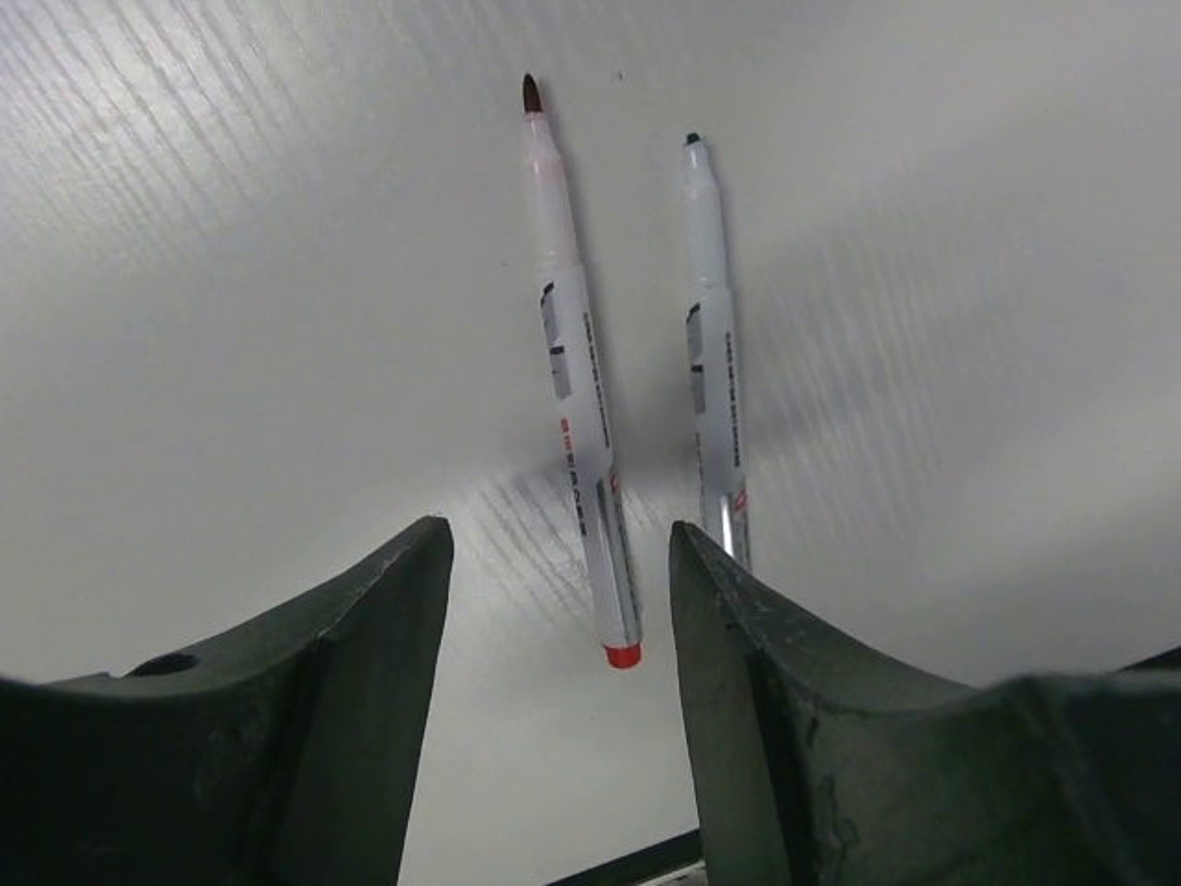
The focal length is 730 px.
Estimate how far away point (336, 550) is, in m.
0.173
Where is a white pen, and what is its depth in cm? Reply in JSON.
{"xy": [587, 447], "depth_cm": 16.2}
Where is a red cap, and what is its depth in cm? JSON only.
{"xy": [624, 656], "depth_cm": 18.1}
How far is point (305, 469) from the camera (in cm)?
16.5
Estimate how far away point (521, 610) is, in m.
0.181
